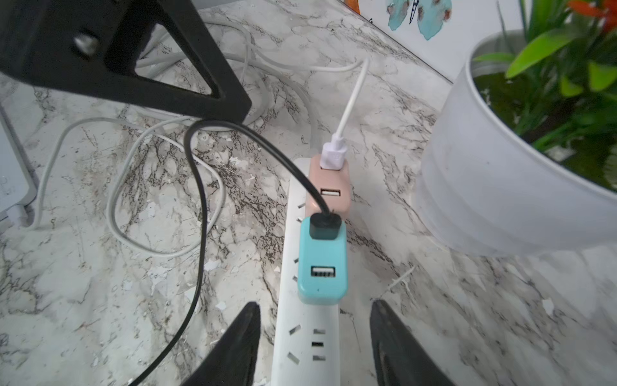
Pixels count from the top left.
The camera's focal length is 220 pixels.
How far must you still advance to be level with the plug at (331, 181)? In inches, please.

Around 2.3 inches to go.

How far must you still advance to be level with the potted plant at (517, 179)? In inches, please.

Around 1.2 inches to go.

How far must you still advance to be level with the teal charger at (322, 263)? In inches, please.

Around 0.8 inches to go.

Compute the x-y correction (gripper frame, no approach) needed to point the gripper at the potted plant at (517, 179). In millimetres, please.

You'd move 97 millimetres to the right and 48 millimetres up.

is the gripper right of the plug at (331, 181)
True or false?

False.

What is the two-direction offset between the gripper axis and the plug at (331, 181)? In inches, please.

To center the plug at (331, 181) on the tool axis, the gripper moves 0.5 inches to the right and 1.3 inches up.

